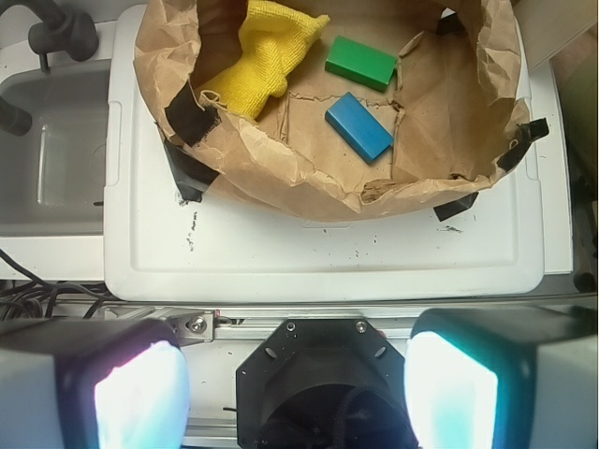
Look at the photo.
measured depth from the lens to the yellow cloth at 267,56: 25 cm
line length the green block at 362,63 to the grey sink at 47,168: 36 cm
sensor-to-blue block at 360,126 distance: 27 cm
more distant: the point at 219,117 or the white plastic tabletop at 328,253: the white plastic tabletop at 328,253
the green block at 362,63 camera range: 27 cm
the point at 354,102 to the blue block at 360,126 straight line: 2 cm
